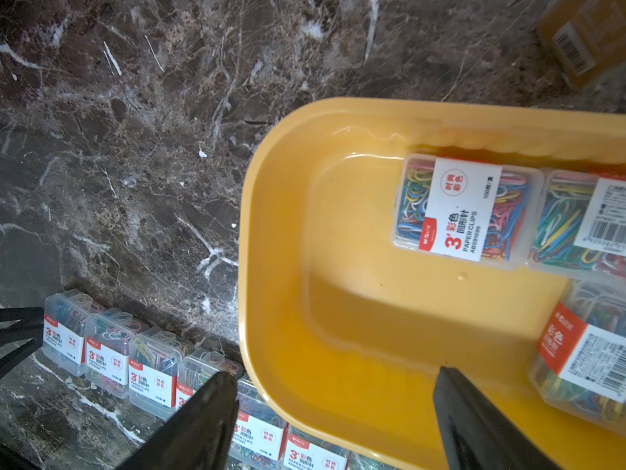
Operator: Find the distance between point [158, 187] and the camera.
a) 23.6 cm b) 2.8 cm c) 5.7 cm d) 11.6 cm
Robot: a) 23.6 cm
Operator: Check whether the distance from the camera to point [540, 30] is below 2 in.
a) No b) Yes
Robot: a) No
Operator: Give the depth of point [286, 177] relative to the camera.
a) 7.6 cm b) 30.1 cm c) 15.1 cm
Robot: c) 15.1 cm
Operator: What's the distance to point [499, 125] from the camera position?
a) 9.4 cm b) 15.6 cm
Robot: a) 9.4 cm
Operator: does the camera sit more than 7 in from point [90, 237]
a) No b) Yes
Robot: b) Yes
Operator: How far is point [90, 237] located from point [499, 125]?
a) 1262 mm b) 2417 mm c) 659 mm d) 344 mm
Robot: d) 344 mm
